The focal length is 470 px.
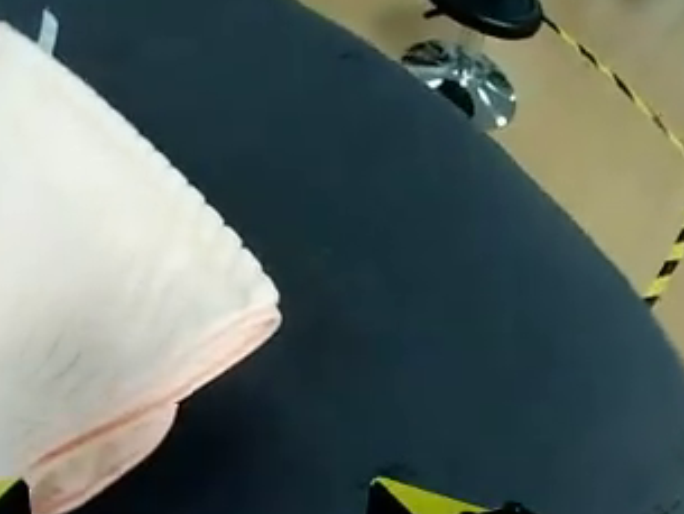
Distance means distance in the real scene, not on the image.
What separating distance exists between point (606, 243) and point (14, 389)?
4.307ft

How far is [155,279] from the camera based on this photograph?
22.3 cm

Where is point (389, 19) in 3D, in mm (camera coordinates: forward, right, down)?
(1385, 196, -756)

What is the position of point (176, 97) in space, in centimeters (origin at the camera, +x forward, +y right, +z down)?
(30.7, -11.0, -11.6)

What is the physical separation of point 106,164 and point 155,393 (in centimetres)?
14.9

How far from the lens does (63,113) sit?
0.928 ft

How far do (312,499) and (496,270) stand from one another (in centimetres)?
16.3

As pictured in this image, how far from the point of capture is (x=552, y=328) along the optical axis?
26.0cm

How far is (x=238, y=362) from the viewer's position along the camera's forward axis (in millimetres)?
238

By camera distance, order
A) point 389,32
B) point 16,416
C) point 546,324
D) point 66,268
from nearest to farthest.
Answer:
point 16,416 < point 66,268 < point 546,324 < point 389,32

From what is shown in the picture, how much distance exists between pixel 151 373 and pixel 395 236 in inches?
6.06

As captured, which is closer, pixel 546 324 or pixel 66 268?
pixel 66 268

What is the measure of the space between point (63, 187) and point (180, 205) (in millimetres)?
81

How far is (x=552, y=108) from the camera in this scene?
1305 millimetres

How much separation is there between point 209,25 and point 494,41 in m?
1.34

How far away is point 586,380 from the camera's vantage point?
0.25 metres

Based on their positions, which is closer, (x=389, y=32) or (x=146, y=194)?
(x=146, y=194)

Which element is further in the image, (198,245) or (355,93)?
(355,93)

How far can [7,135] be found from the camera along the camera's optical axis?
26.4 centimetres

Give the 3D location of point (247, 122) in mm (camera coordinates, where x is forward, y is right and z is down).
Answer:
(300, -58, -90)

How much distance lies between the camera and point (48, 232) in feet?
0.76

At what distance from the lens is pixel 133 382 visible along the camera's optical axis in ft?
0.65

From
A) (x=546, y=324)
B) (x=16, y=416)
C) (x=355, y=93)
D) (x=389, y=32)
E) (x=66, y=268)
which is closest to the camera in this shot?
(x=16, y=416)
